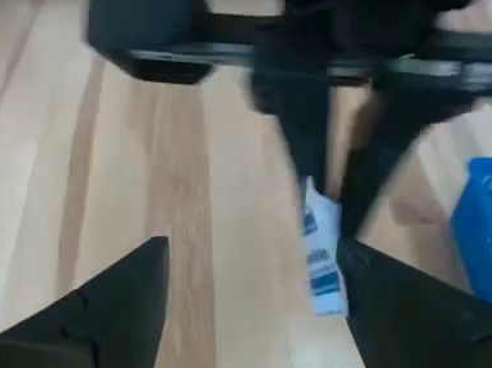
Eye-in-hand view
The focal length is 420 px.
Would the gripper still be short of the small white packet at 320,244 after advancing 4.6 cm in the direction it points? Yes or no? no
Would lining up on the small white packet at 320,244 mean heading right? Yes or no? yes
